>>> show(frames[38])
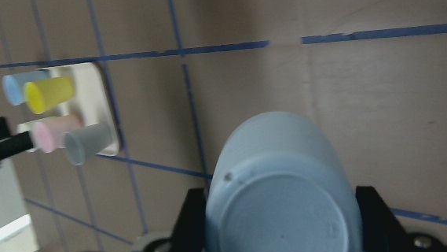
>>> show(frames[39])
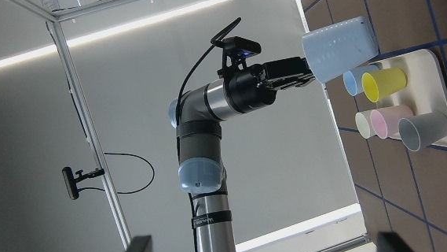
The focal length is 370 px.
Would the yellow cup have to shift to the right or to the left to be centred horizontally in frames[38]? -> right
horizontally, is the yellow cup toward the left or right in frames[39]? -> right
